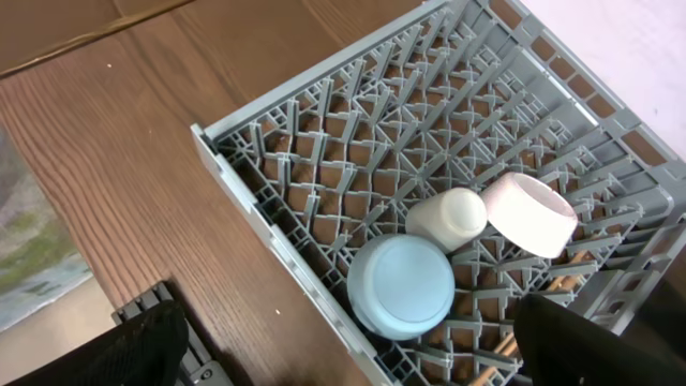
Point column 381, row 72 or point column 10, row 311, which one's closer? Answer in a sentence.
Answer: Point column 381, row 72 is the nearer one.
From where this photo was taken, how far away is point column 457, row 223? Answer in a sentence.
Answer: I'd say 14.6 in.
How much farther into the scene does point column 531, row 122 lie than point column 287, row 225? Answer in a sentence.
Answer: I'd say 4.4 in.
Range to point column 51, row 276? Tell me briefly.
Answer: 28.9 in.
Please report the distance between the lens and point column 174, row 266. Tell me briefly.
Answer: Close to 16.5 in.
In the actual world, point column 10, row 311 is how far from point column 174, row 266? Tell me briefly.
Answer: About 24.9 in apart.
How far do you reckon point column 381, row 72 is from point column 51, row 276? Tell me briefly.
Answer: Estimated: 31.4 in.
